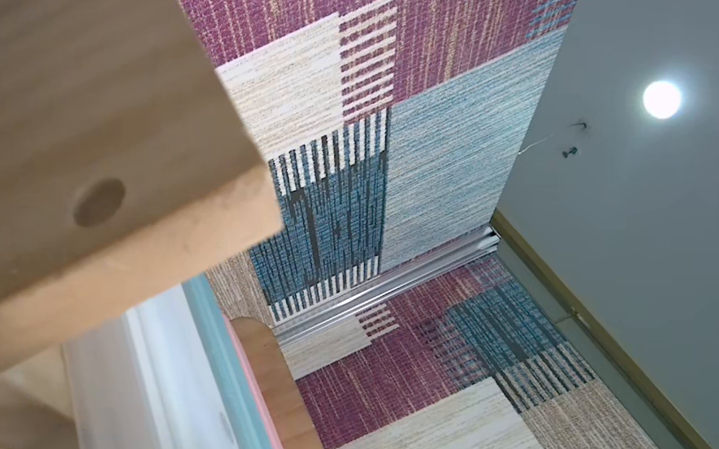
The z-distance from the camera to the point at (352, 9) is 19.8 inches.
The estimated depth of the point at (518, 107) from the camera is 29.9 inches.
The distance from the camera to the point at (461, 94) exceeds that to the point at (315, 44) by 6.7 inches.
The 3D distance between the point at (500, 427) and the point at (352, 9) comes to 25.8 inches.
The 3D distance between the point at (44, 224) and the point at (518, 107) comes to 29.7 inches.
